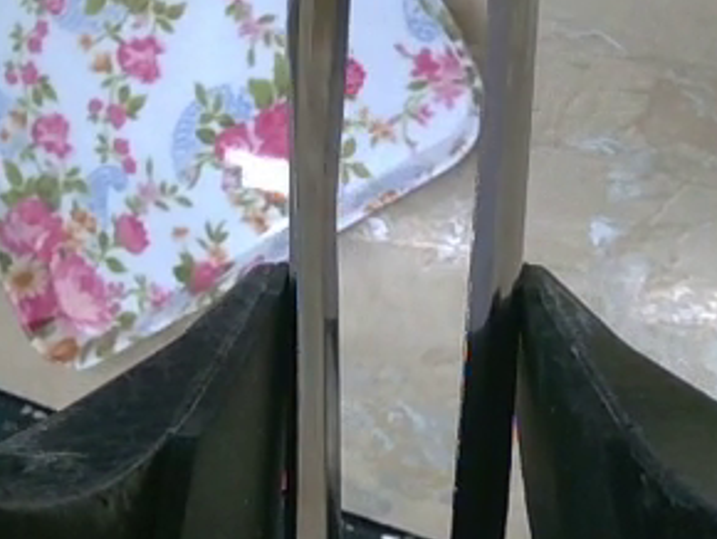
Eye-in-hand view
pixel (545,33) vs pixel (344,471), which is further away

pixel (344,471)

pixel (493,446) vs pixel (663,295), which is further away

pixel (663,295)

pixel (681,399) vs pixel (488,424), which is further away

pixel (488,424)

What's the depth of pixel (275,406) in this frame? (Unit: cm)

12.1

Could you tell me how far apart pixel (275,406) and pixel (663,295) really are? (Unit: cm)

20.3

